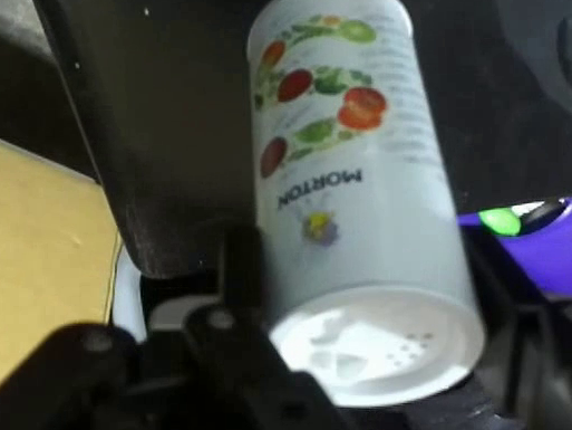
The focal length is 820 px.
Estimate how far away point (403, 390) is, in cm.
16.0
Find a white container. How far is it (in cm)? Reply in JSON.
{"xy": [371, 309], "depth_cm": 14.4}
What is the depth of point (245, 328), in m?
0.123
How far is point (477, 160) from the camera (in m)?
0.342
